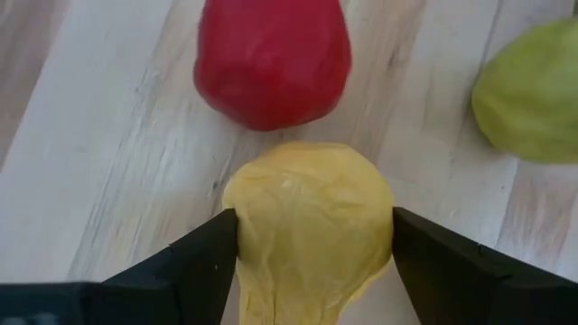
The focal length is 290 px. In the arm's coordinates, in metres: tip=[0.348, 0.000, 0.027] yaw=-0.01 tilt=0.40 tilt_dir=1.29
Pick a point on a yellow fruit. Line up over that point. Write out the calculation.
Yellow fruit: at (312, 226)
Where the gripper would land: (317, 216)
Offset right in the picture ≈ -0.005 m
Offset up in the picture ≈ -0.001 m
Picture right, in the arm's axes = (cos(yaw), sin(yaw)) = (cos(-0.01), sin(-0.01)) = (1.000, -0.010)
Picture up, in the arm's axes = (-sin(yaw), cos(yaw)) = (0.010, 1.000)
Move = offset right × picture right + offset up × picture up = -0.005 × (1.000, -0.010) + (-0.001) × (0.010, 1.000) = (-0.005, -0.001) m
New position = tip + move = (0.348, 0.000) + (-0.005, -0.001) = (0.343, -0.001) m
Length of the move = √((-0.005)² + (-0.001)²) = 0.005 m
Lined up before moving (within 0.02 m)? 0.005 < 0.02, so yes
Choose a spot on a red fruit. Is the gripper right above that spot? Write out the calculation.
Red fruit: at (270, 59)
Where the gripper would land: (317, 216)
Offset right in the picture ≈ -0.018 m
Offset up in the picture ≈ 0.054 m
Picture right, in the arm's axes = (cos(yaw), sin(yaw)) = (cos(-0.01), sin(-0.01)) = (1.000, -0.010)
Picture up, in the arm's axes = (-sin(yaw), cos(yaw)) = (0.010, 1.000)
Move = offset right × picture right + offset up × picture up = -0.018 × (1.000, -0.010) + 0.054 × (0.010, 1.000) = (-0.017, 0.054) m
New position = tip + move = (0.348, 0.000) + (-0.017, 0.054) = (0.331, 0.054) m
Length of the move = √((-0.017)² + 0.054²) = 0.057 m
Lined up (within 0.02 m)? 0.057 ≥ 0.02, so no
